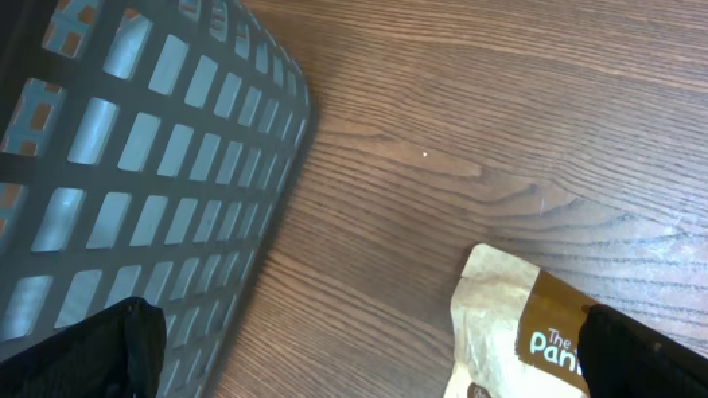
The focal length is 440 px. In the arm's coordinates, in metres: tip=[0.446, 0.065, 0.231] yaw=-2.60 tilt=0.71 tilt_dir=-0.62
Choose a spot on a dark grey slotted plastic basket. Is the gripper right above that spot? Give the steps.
Dark grey slotted plastic basket: pixel (125, 108)
Where the gripper would land: (465, 276)
Error right in the image ≈ -0.112 m
Error up in the image ≈ 0.072 m
Image right, in the arm's axes = (cos(yaw), sin(yaw)) = (cos(-2.60), sin(-2.60)) = (-0.857, -0.516)
Image up, in the arm's axes = (-sin(yaw), cos(yaw)) = (0.516, -0.857)
Move = error right × image right + error up × image up = -0.112 × (-0.857, -0.516) + 0.072 × (0.516, -0.857) = (0.133, -0.004) m
New position = tip + move = (0.446, 0.065) + (0.133, -0.004) = (0.579, 0.061) m
Length of the move = √(0.133² + (-0.004)²) = 0.133 m
Lined up (within 0.02 m)? 0.133 ≥ 0.02, so no
